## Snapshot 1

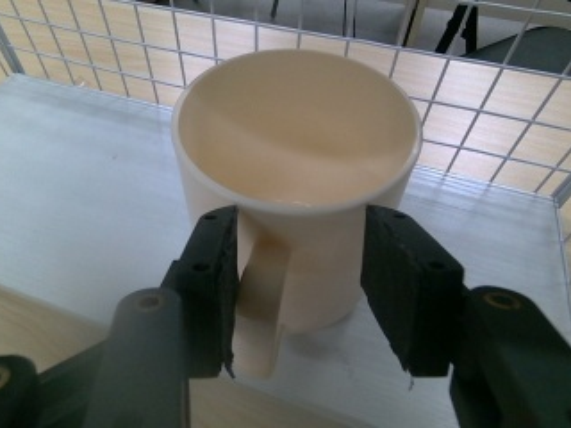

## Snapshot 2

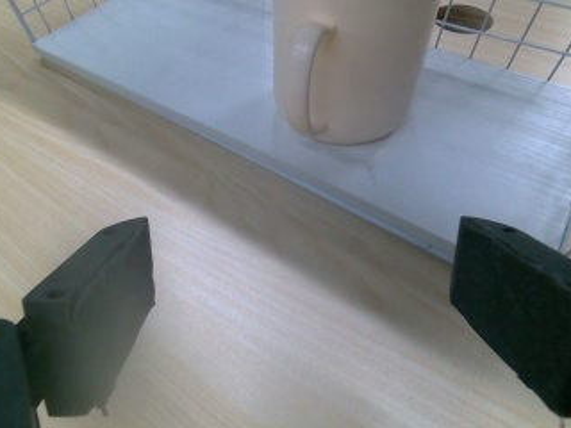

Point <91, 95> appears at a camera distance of 289 millimeters.
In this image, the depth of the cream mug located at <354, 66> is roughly 180 millimeters.
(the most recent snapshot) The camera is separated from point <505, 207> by 200 millimeters.
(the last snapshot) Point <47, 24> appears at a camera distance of 351 millimeters.
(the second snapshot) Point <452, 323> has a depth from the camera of 181 millimeters.
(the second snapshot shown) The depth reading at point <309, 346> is 176 millimeters.
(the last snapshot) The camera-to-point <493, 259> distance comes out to 87 millimeters.
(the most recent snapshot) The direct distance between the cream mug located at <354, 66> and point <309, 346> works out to 130 millimeters.
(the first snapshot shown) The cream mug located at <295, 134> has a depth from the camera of 182 millimeters.
